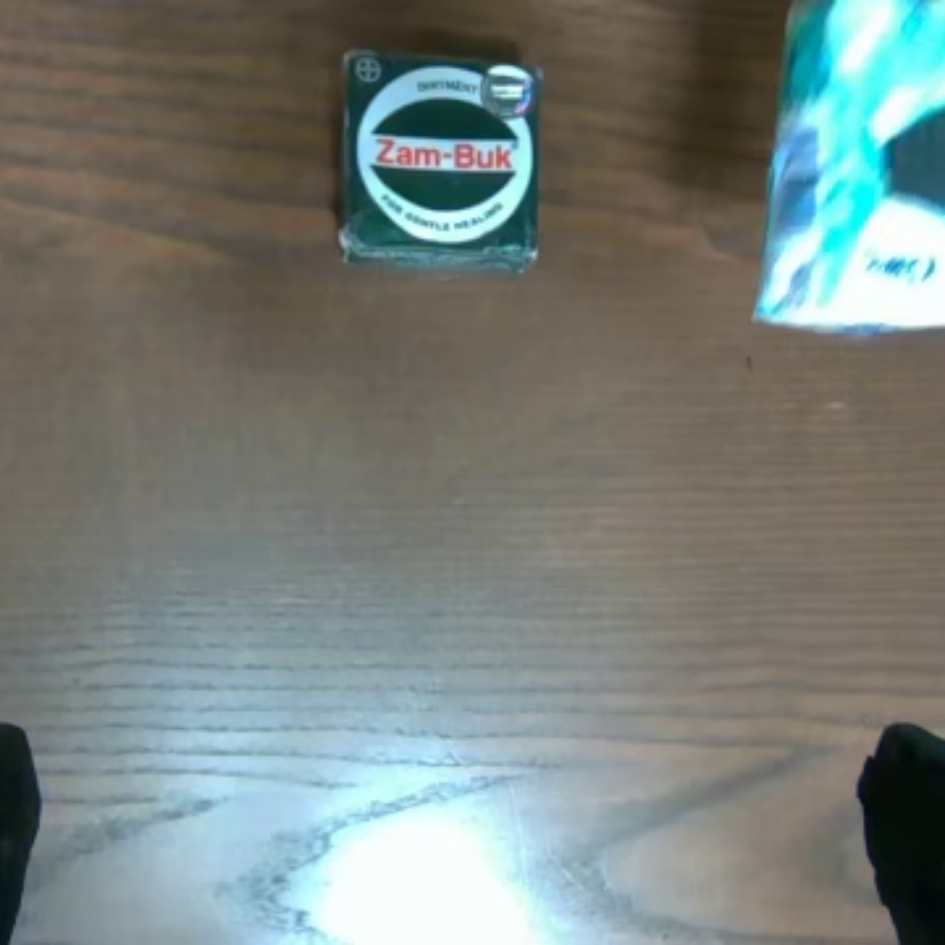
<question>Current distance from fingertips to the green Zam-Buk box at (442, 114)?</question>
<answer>Roughly 229 mm.</answer>
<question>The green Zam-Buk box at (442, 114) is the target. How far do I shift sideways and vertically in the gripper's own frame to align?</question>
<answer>Left: 1 mm; up: 56 mm.</answer>
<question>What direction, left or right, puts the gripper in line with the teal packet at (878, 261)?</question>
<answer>Right.</answer>
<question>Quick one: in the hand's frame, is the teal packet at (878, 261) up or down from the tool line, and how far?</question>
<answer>Up: 28 mm.</answer>
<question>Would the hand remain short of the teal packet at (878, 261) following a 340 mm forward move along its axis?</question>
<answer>No.</answer>
